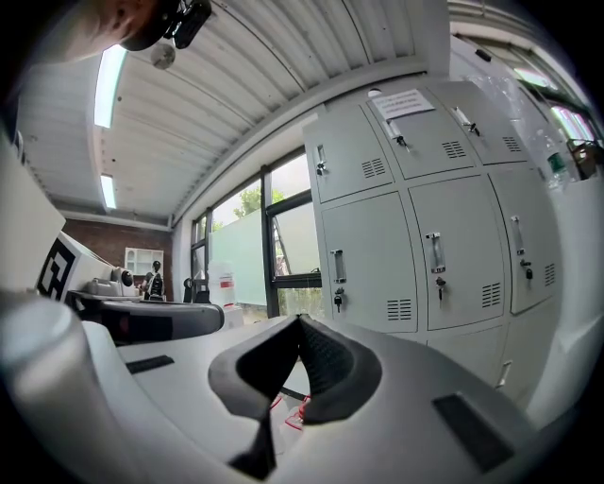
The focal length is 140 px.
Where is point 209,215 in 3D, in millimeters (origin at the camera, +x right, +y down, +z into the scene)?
(-1867, -588, 2591)

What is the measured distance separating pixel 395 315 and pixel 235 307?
1375 millimetres

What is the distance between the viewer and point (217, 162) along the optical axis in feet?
5.884

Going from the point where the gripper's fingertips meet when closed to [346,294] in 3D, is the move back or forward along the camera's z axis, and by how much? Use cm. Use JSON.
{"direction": "forward", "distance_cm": 31.8}

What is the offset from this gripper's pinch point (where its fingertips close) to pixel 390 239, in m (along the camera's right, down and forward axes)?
(0.263, -0.065, 0.267)

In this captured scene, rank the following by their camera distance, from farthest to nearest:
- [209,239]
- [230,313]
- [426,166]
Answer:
[209,239] → [230,313] → [426,166]

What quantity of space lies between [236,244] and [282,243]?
85.4 cm

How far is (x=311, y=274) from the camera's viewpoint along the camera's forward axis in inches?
51.27

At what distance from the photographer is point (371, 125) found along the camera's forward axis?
41.8 cm

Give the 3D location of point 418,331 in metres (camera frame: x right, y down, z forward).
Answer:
(0.329, 0.246, 0.297)

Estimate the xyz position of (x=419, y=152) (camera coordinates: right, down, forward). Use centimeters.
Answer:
(37.5, -29.1, 33.1)

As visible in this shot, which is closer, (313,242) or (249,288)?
(313,242)

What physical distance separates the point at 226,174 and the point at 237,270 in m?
1.415

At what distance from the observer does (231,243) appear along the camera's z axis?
2087 millimetres

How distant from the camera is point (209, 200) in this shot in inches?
93.04

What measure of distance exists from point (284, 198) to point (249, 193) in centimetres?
70.0

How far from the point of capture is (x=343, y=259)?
44.4cm

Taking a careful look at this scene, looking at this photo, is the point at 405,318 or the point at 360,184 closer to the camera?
the point at 405,318

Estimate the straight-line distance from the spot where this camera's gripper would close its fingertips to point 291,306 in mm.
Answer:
1552

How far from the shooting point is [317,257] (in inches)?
54.39

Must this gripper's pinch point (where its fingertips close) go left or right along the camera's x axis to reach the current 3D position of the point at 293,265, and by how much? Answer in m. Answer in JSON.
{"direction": "left", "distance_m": 0.076}

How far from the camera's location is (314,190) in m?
0.524

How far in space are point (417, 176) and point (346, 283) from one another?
399 millimetres

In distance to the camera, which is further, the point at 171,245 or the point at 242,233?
the point at 171,245

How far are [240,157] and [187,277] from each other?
2.845 meters

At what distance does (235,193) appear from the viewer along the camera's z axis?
7.072 ft

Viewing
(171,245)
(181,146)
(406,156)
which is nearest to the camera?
(406,156)
